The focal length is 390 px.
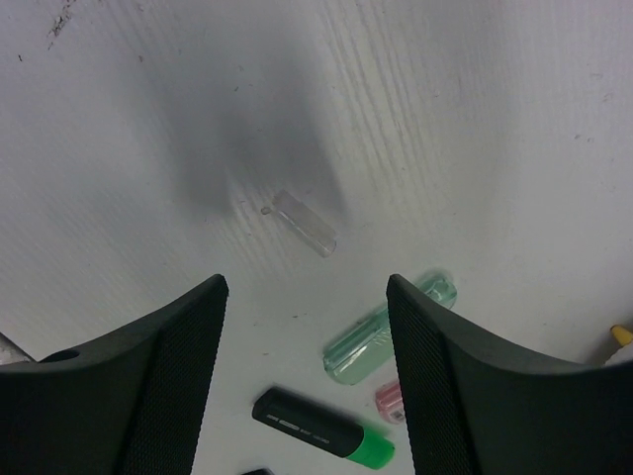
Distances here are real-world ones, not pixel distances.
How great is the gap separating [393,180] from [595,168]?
0.325 feet

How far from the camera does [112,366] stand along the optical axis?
7.1cm

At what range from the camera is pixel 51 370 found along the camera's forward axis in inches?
2.40

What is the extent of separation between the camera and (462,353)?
7.8 cm

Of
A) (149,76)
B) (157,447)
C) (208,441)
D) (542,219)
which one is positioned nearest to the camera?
(157,447)

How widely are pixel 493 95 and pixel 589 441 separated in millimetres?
146

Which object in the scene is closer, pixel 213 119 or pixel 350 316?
pixel 213 119

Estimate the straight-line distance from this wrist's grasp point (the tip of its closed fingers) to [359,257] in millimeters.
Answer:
52

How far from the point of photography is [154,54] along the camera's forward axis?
13.6 centimetres

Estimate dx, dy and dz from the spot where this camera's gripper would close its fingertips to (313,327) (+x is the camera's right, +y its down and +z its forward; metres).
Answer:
(0.003, 0.023, 0.062)

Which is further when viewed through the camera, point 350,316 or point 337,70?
point 350,316

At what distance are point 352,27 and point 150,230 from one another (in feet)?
0.385

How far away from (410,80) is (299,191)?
0.209 ft

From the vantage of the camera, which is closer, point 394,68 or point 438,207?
point 394,68

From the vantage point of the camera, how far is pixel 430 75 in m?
0.150

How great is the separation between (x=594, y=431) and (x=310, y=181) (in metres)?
0.137

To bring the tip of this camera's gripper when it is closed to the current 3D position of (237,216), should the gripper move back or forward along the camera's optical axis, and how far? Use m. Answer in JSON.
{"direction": "forward", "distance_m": 0.023}

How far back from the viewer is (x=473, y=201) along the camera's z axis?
182 mm

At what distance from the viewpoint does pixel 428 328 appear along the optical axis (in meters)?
0.095

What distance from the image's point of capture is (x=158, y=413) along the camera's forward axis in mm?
90

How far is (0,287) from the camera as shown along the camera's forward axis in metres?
0.175

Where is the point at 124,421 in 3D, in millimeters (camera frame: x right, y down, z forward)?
(-38, 35, 74)

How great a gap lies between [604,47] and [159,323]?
0.192 m

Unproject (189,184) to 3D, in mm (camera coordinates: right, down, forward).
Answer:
(-56, -23, 161)

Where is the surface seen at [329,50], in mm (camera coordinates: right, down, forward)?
(3, -70, 142)

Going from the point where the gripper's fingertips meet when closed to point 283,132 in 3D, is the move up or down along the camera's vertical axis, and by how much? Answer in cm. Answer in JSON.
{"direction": "up", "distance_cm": 6.8}

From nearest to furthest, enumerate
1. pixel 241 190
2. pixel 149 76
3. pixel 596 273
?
1. pixel 149 76
2. pixel 241 190
3. pixel 596 273
